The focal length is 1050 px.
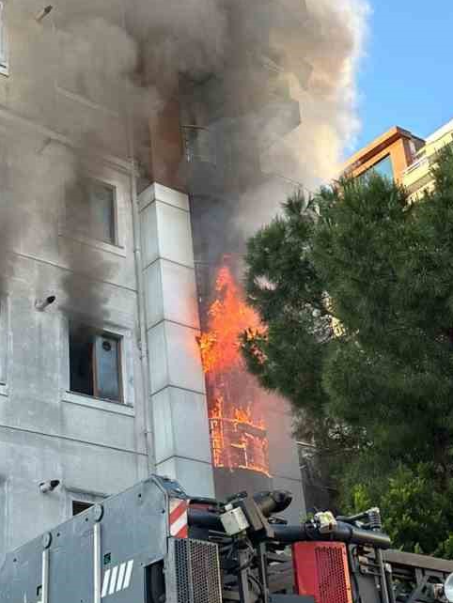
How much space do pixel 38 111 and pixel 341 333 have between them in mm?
6672

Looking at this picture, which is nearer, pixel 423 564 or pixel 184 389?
pixel 423 564

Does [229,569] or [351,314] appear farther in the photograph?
[351,314]

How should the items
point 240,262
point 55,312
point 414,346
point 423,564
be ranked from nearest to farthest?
point 423,564 < point 414,346 < point 55,312 < point 240,262

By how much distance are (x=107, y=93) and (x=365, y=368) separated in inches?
328

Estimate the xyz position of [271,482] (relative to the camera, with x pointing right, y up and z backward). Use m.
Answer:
(0.72, -2.96, -17.16)

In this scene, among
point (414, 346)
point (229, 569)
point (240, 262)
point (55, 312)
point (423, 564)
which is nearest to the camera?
point (229, 569)

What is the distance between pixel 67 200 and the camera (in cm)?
1703

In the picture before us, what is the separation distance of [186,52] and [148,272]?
4967 mm

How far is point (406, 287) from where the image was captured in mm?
12250

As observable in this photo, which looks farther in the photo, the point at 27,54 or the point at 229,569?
the point at 27,54

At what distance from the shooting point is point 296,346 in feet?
47.2

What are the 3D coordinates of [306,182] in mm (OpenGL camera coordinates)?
(1542, 2310, -20637)

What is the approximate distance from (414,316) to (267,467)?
5907 millimetres

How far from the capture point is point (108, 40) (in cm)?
1854

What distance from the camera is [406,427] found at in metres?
12.2

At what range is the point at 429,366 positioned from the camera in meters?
12.1

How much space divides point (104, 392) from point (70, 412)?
3.30ft

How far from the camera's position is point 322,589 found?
4.81 meters

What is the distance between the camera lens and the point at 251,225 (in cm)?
1960

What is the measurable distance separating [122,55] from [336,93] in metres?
4.80

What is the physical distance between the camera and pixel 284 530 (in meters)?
4.80

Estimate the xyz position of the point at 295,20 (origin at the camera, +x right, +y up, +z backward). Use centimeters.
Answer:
(136, 565, -2137)
